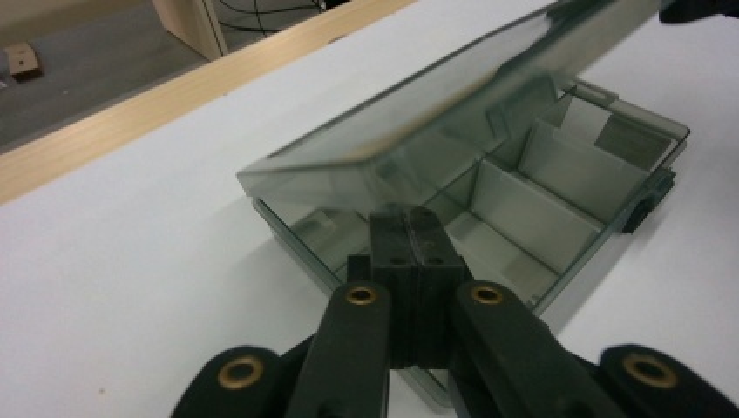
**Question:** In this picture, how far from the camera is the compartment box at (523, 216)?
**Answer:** approx. 19.1 centimetres

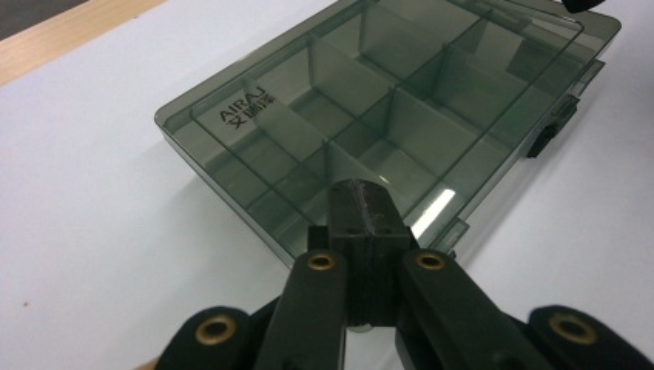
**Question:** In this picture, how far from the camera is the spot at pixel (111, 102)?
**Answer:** approx. 22.6 centimetres

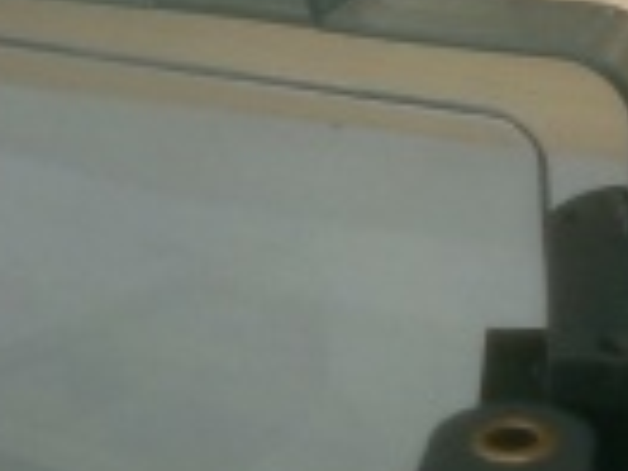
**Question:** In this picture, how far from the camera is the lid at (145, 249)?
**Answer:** approx. 17.7 centimetres

